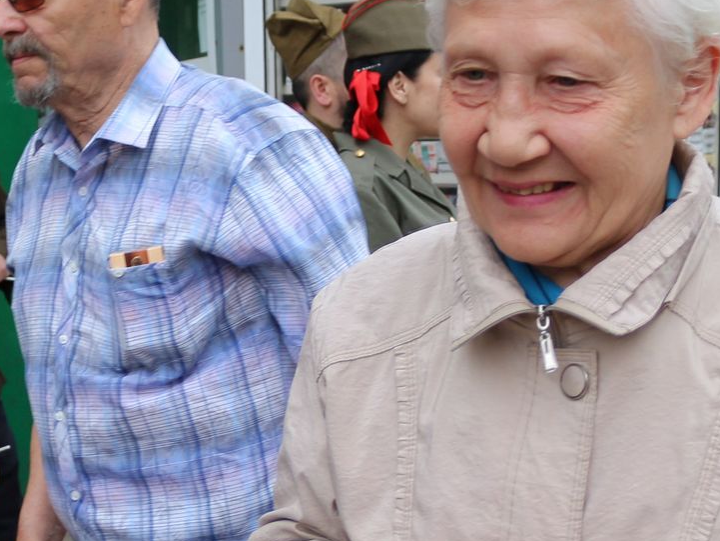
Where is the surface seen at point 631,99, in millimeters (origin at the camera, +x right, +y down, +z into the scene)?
(301, -189, 1555)

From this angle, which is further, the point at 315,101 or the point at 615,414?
the point at 315,101

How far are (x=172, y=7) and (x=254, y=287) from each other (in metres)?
4.54

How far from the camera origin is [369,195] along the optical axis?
4.14m

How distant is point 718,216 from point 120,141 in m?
1.34

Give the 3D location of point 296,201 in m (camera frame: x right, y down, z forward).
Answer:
(-0.12, -0.13, 2.68)

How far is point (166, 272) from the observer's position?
2.57 m

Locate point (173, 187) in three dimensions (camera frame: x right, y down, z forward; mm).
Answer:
(-351, -156, 2639)

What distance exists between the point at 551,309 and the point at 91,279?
1280mm

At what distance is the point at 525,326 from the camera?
5.36 ft

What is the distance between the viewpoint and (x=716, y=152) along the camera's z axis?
6065mm

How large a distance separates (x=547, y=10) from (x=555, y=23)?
0.02 metres

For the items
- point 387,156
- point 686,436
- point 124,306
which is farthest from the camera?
point 387,156

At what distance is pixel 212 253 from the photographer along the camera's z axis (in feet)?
8.55

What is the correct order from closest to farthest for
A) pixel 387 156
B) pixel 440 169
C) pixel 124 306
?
pixel 124 306
pixel 387 156
pixel 440 169

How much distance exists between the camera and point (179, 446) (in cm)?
261

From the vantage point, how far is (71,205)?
9.02 feet

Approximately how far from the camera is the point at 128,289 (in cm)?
258

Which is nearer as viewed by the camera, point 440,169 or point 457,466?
point 457,466

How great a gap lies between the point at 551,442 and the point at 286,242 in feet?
3.72

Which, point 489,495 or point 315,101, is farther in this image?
point 315,101

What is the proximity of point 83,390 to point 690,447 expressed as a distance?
1.41 meters

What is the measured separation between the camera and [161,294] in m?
2.57
